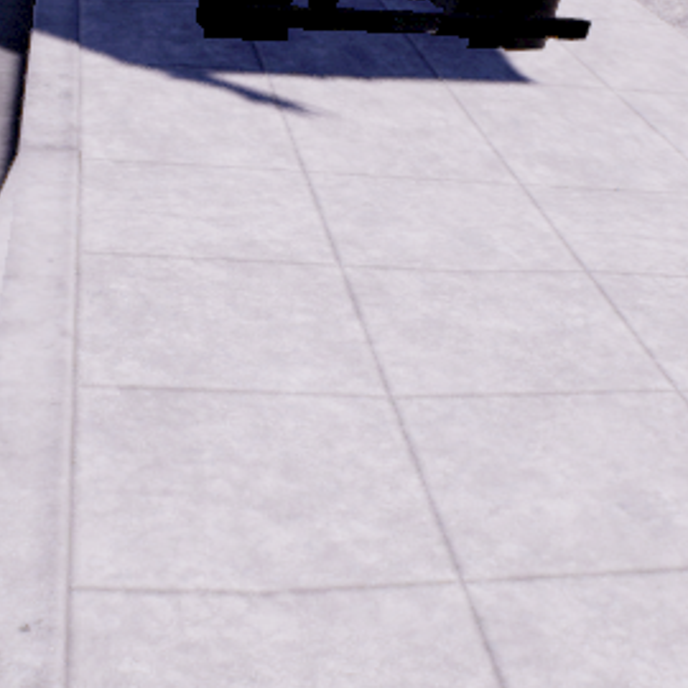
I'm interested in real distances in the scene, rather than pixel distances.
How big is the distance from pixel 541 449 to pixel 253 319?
126 centimetres

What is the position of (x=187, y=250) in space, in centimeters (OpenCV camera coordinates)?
(-76, -46, 383)

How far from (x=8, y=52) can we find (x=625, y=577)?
498 cm

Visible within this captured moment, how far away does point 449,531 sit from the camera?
301 cm

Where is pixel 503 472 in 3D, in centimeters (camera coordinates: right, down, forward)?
(56, 44, 323)

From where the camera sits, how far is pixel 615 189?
487cm

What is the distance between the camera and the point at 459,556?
294 cm

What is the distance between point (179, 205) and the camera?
161 inches

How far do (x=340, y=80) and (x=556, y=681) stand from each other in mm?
3913

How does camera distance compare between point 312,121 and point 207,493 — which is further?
point 312,121

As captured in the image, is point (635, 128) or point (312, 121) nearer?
point (312, 121)

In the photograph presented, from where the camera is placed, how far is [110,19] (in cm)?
558

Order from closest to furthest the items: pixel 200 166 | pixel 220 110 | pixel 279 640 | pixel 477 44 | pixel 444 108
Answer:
pixel 279 640 < pixel 200 166 < pixel 220 110 < pixel 444 108 < pixel 477 44

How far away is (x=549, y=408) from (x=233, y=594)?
59.9 inches

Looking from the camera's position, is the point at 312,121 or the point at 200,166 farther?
the point at 312,121

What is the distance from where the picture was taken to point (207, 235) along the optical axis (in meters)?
3.94

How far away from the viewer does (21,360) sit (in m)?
3.14

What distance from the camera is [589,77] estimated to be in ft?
19.7

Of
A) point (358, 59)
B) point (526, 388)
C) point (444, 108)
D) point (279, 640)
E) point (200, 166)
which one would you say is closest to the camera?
point (279, 640)

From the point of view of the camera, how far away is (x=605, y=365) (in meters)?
3.75

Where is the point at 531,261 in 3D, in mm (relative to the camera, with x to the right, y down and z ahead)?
(919, -448, 4226)

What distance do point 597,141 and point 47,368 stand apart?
3.77 m

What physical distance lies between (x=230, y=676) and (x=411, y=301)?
1.87m
